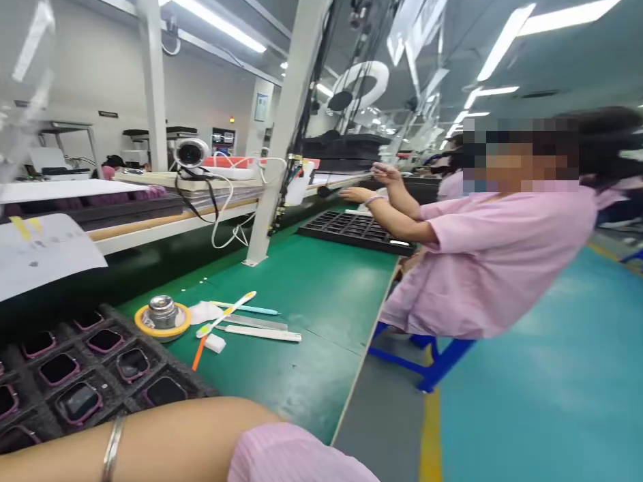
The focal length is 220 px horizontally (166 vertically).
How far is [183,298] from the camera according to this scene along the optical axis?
406mm

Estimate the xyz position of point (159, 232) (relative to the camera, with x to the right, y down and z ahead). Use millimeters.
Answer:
(-233, -20, 284)

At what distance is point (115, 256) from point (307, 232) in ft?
2.535

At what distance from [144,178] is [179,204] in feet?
0.540

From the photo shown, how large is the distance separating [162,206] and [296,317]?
37.0 cm

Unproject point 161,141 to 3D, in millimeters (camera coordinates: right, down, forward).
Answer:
(-458, -435, 576)

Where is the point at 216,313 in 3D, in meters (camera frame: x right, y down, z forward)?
(-0.177, 0.187, 0.384)

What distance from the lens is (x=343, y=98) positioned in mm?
586

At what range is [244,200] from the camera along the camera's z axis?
0.499 m

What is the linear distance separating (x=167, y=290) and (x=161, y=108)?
72.4cm

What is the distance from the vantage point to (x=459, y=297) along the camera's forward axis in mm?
1032

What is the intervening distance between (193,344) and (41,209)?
1.147 ft

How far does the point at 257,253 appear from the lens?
634 millimetres

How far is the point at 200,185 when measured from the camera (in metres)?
0.336

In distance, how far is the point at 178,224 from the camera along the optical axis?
315mm

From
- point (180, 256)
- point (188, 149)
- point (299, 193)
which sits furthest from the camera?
point (180, 256)

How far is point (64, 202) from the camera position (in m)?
0.165

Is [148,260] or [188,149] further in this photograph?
[148,260]

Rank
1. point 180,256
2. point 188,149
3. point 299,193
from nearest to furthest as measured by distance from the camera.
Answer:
point 188,149, point 299,193, point 180,256

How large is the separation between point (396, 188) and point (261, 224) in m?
0.762

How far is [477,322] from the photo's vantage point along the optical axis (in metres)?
1.046

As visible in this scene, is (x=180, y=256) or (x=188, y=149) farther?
(x=180, y=256)
